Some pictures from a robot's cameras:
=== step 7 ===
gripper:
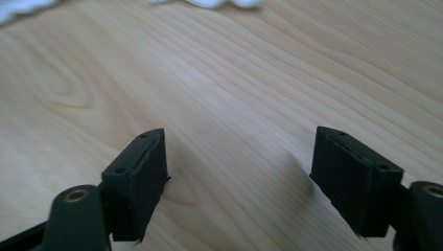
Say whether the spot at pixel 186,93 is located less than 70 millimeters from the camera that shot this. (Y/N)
N
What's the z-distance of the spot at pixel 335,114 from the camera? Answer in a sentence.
The distance between the lens and the spot at pixel 335,114 is 126 millimeters.
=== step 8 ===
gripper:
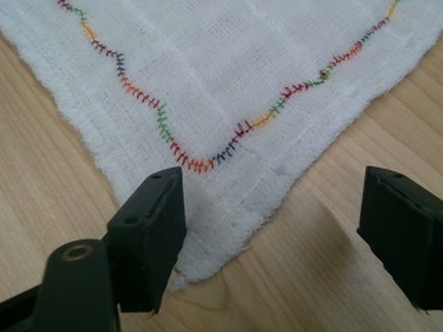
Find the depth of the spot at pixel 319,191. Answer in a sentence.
In this image, the depth of the spot at pixel 319,191 is roughly 116 millimeters.
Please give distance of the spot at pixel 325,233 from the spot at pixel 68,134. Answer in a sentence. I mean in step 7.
Measured point to point, the spot at pixel 325,233 and the spot at pixel 68,134 are 131 millimeters apart.
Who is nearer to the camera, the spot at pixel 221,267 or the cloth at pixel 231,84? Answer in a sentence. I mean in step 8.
Between the spot at pixel 221,267 and the cloth at pixel 231,84, the one that comes first in depth is the spot at pixel 221,267.
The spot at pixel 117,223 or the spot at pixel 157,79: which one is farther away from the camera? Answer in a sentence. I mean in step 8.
Out of the spot at pixel 117,223 and the spot at pixel 157,79, the one further from the camera is the spot at pixel 157,79.
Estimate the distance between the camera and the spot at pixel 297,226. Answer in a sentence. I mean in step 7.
Along the camera's viewing axis, the spot at pixel 297,226 is 102 millimeters out.
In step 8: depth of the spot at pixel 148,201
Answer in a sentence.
The spot at pixel 148,201 is at a depth of 74 millimeters.
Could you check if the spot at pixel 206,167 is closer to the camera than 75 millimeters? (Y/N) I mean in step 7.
N
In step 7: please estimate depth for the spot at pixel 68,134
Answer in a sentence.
The spot at pixel 68,134 appears at a camera distance of 113 millimeters.
